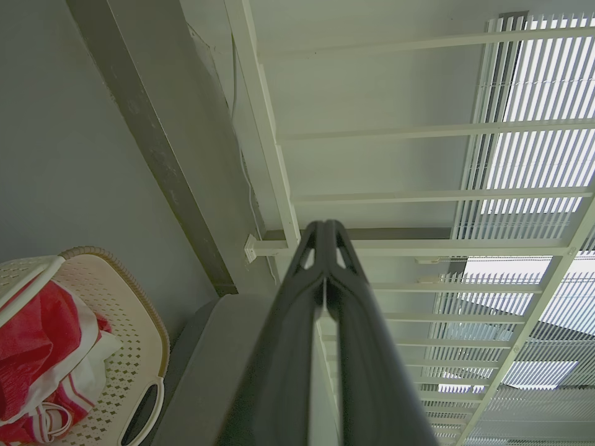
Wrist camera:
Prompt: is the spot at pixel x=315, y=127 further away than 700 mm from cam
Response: yes

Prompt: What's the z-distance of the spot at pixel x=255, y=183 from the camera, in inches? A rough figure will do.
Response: 40 in

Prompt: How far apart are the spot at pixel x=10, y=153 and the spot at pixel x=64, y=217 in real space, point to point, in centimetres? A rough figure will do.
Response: 12 cm

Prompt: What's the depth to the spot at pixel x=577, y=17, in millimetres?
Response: 600 mm

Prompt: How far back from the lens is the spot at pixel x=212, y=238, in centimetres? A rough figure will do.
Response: 79 cm

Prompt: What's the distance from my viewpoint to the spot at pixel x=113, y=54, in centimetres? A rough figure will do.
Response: 53 cm

